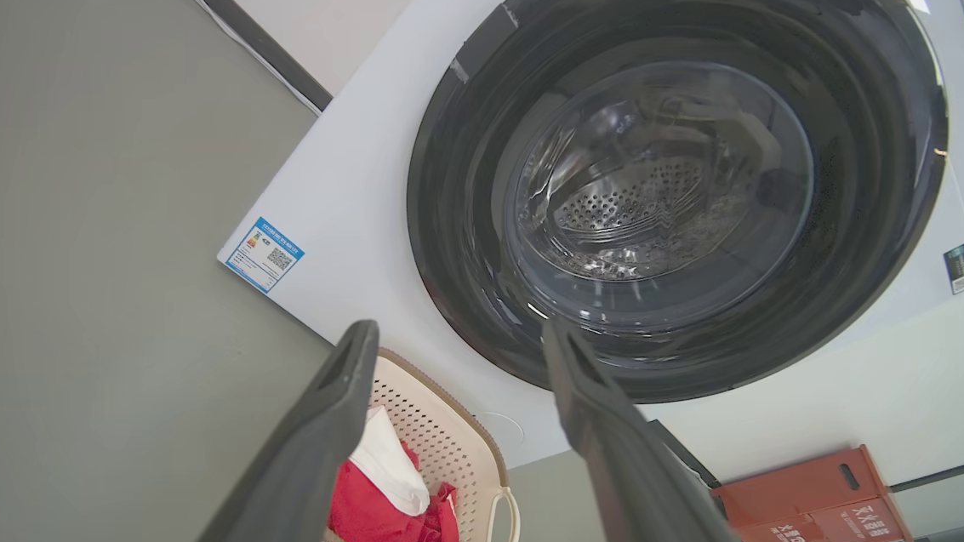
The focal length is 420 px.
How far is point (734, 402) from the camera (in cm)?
123.0
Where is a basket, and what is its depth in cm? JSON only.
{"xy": [455, 448], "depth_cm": 60.1}
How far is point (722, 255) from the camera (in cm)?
46.6
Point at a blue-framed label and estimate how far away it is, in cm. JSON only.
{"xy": [266, 254], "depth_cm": 53.8}
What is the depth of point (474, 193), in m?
0.431
